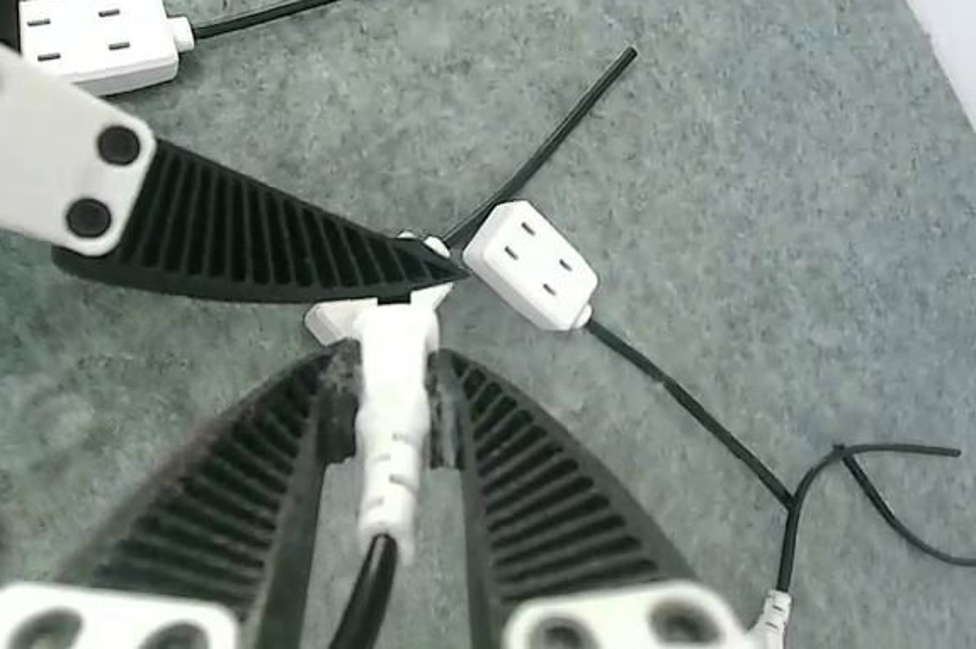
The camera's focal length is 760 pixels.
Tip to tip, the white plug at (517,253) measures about 5.7 centimeters.
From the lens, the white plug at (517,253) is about 28.5 centimeters away.
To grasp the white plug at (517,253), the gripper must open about 3.3 centimeters.
